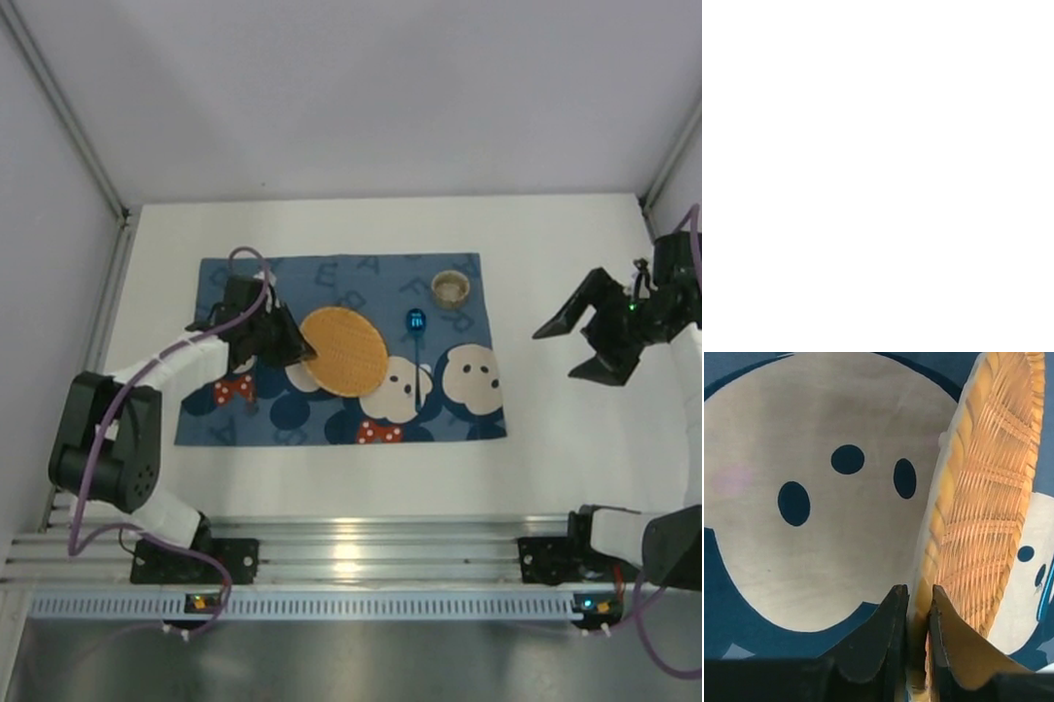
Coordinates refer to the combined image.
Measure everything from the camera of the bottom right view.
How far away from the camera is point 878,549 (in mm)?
201

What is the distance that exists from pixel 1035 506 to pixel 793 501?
0.169 meters

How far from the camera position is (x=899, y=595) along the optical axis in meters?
0.129

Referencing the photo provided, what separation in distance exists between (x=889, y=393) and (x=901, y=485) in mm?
45

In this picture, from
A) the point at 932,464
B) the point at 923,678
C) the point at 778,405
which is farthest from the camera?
the point at 932,464

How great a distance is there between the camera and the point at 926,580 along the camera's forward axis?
0.112 m

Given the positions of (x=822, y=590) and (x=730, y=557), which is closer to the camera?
(x=730, y=557)

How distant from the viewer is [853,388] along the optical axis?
6.67 inches

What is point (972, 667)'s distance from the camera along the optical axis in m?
0.071

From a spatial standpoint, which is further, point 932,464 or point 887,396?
point 932,464

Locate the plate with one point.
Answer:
(987, 499)

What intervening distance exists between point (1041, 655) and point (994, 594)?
0.135 m

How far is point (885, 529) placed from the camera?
19.9 centimetres

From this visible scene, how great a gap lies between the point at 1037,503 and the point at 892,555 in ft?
0.389

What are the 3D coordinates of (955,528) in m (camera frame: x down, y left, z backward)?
(0.001, -0.039, -0.191)

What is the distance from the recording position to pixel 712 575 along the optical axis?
0.163 meters

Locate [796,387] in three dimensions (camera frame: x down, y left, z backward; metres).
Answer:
(-0.056, 0.033, -0.158)

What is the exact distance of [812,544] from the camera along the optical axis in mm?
182
